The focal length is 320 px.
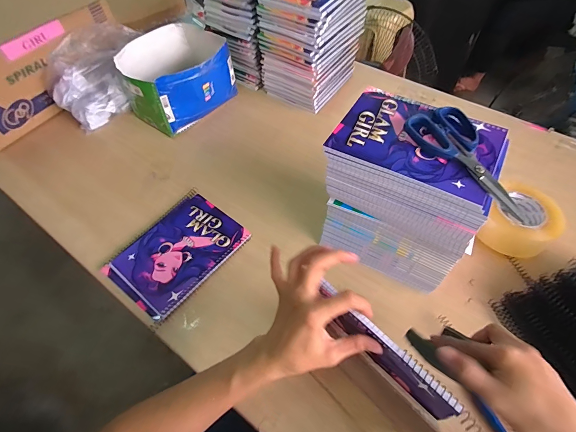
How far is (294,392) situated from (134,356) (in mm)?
1485

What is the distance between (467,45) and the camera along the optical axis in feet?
6.32

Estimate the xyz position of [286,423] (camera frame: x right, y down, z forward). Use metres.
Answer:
(-0.002, 0.276, 0.420)

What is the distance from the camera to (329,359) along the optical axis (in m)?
0.32

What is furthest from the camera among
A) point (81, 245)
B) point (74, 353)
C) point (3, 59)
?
point (74, 353)

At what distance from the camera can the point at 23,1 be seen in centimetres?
65.5

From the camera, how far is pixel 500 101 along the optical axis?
7.805ft

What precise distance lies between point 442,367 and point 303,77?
63.2 centimetres

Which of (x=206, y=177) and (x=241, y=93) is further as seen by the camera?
(x=241, y=93)

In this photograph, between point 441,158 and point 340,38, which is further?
point 340,38

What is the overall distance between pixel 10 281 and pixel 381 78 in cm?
212.9

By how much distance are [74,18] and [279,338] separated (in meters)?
0.89

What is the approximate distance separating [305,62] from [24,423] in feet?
6.50

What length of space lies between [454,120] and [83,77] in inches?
32.12

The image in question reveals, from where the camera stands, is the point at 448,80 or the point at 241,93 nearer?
the point at 241,93

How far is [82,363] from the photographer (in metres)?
1.58

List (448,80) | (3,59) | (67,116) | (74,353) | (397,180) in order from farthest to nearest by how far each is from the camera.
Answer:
(448,80) > (74,353) > (67,116) > (3,59) > (397,180)

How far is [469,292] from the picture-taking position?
20.21 inches

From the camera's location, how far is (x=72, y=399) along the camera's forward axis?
152.3 cm

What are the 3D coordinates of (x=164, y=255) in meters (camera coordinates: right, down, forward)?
(-0.216, 0.069, 0.554)

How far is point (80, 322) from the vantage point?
65.52 inches

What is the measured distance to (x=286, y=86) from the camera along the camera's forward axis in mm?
781

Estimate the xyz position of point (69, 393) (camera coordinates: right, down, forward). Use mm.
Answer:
(-1065, 864, 1537)
